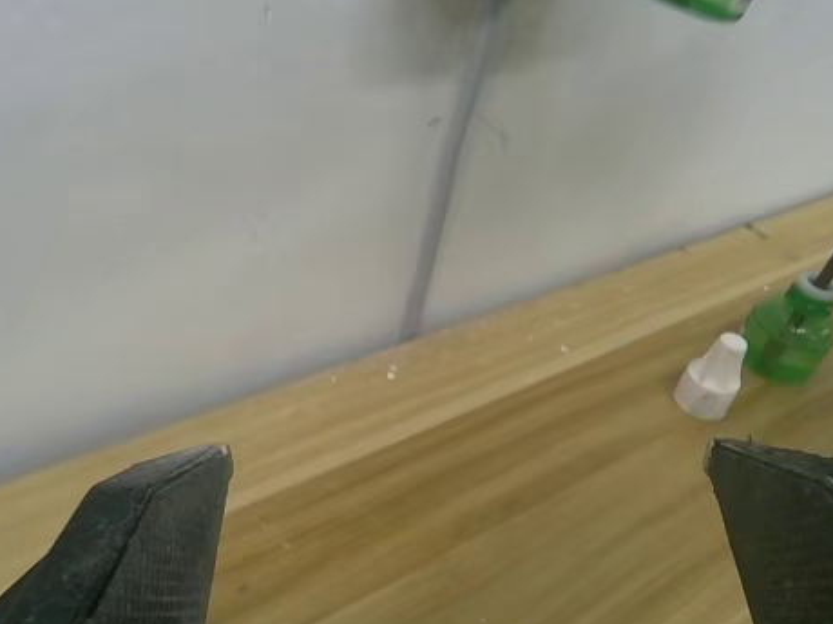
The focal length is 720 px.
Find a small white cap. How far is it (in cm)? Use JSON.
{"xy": [712, 380], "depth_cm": 34.6}
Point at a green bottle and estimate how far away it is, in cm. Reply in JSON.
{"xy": [788, 333], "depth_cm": 36.7}
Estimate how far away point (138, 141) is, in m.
0.229
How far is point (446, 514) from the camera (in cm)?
29.2
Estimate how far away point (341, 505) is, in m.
0.288
